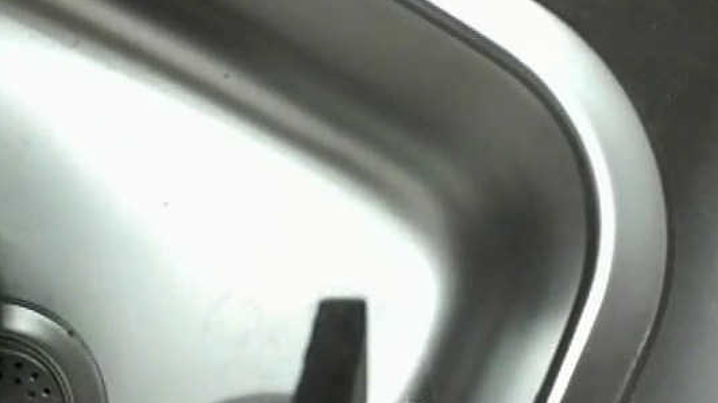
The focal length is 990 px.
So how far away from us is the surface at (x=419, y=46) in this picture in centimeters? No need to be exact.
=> ~42 cm
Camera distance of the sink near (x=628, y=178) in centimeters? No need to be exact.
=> ~39 cm
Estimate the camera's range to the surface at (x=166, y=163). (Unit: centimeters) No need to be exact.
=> ~52 cm
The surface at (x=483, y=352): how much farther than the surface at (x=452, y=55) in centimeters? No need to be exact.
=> ~9 cm
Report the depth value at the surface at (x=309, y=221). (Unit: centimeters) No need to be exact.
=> ~52 cm
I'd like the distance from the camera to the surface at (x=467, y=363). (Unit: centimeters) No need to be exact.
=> ~50 cm
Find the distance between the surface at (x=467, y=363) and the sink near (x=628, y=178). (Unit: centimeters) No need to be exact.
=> ~16 cm
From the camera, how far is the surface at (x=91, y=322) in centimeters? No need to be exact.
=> ~50 cm
